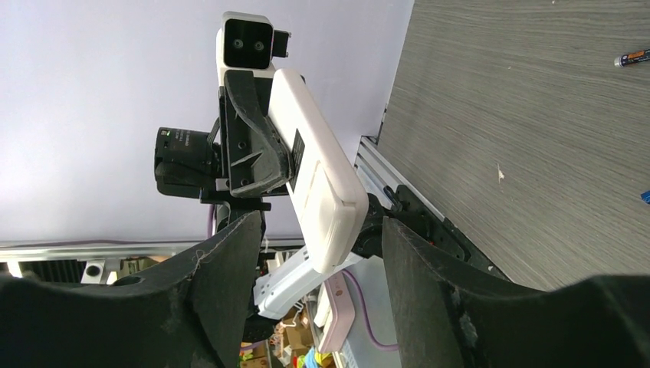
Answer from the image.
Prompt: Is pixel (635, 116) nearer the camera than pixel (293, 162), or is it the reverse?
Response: Pixel (293, 162)

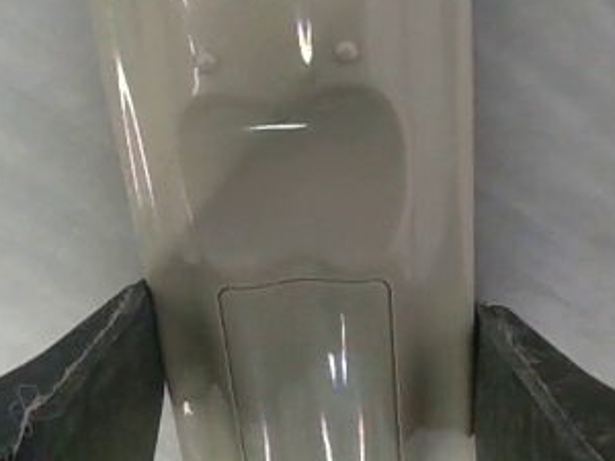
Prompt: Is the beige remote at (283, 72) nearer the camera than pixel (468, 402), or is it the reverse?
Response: The beige remote at (283, 72)

